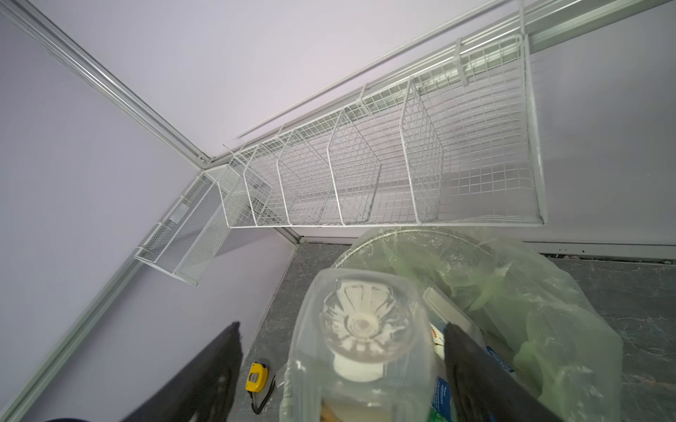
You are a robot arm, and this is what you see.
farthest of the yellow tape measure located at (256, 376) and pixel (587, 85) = The yellow tape measure located at (256, 376)
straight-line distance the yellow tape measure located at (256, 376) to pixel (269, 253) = 344 mm
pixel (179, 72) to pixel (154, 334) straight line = 577 mm
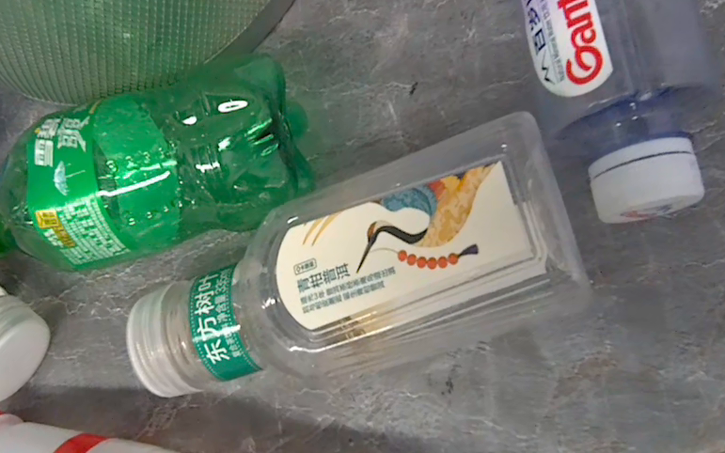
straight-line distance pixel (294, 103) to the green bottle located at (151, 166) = 68 mm
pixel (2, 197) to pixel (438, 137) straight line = 178 mm
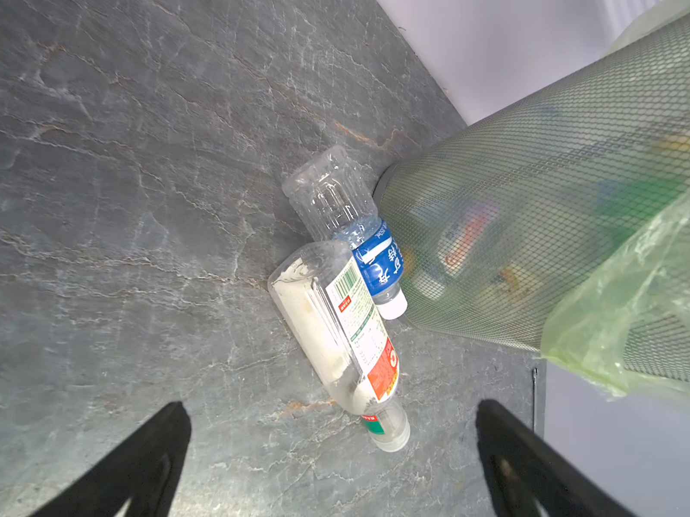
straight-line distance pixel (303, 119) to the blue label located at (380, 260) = 152 mm
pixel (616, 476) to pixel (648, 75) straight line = 703 mm
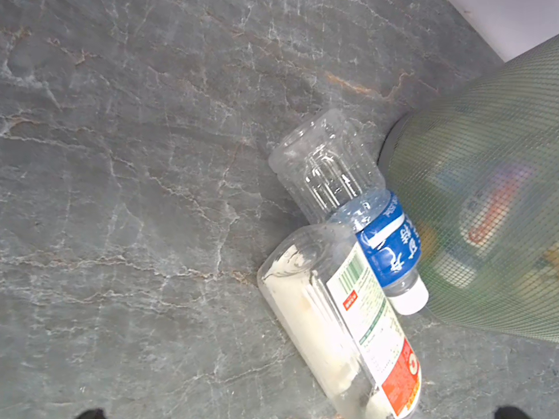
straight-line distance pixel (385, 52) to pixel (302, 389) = 305 mm
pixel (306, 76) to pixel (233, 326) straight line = 200 mm
